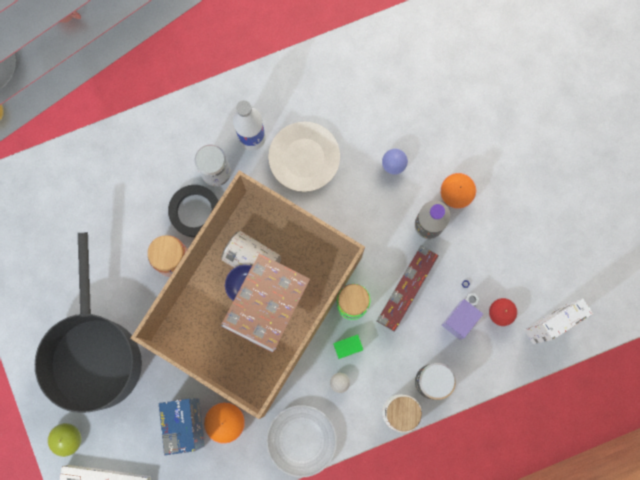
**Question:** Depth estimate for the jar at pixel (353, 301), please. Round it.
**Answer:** 2.0 m

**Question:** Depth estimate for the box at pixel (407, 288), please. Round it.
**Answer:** 2.0 m

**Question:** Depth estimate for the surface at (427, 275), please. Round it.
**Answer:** 2.0 m

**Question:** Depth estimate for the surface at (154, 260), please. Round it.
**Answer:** 2.0 m

